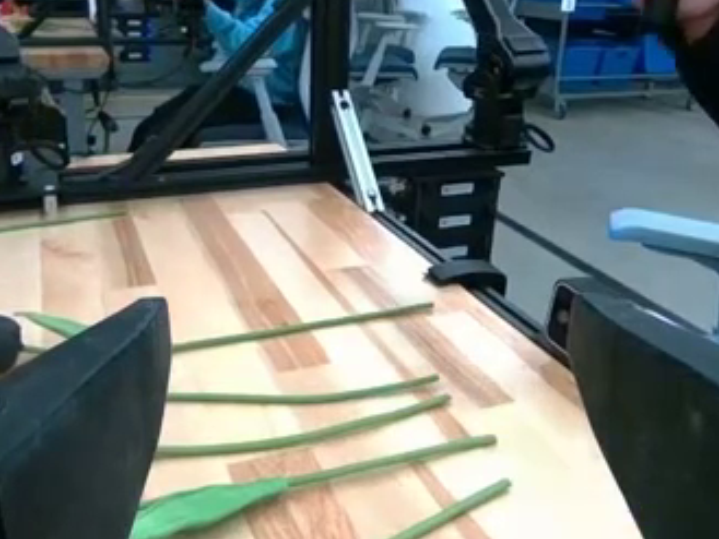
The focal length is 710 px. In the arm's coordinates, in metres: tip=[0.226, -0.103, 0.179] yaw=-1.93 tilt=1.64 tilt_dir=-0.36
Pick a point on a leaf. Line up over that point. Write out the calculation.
Leaf: at (189, 511)
Spot straight below the gripper: below the picture
Gap right in the picture ≈ -0.065 m
Gap up in the picture ≈ 0.188 m
Picture right, in the arm's axes = (cos(yaw), sin(yaw)) = (cos(-1.93), sin(-1.93)) = (-0.352, -0.936)
Picture up, in the arm's axes = (-sin(yaw), cos(yaw)) = (0.936, -0.352)
Move = gap right × picture right + gap up × picture up = -0.065 × (-0.352, -0.936) + 0.188 × (0.936, -0.352) = (0.199, -0.005) m
New position = tip + move = (0.226, -0.103) + (0.199, -0.005) = (0.425, -0.108) m
Length of the move = √(0.199² + (-0.005)²) = 0.199 m
Lined up already (within 0.02 m)? 0.199 ≥ 0.02, so no
